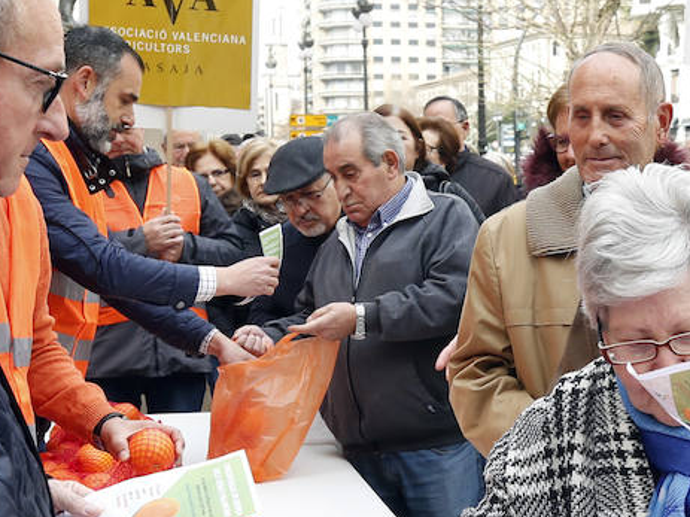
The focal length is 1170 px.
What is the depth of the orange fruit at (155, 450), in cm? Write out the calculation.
Endpoints: (128, 452), (178, 452)
True size ≈ 13.7 cm
Size in the image = 178 − 128 = 50 px
Depth = focal length × true size ÷ size in the image = 1170 × 13.7 ÷ 50 = 320.6 cm
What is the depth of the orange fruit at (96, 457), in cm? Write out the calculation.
Endpoints: (76, 452), (110, 469)
True size ≈ 10.3 cm
Size in the image = √((110 − 76)² + (469 − 452)²) = 38 px
Depth = focal length × true size ÷ size in the image = 1170 × 10.3 ÷ 38 = 317.1 cm
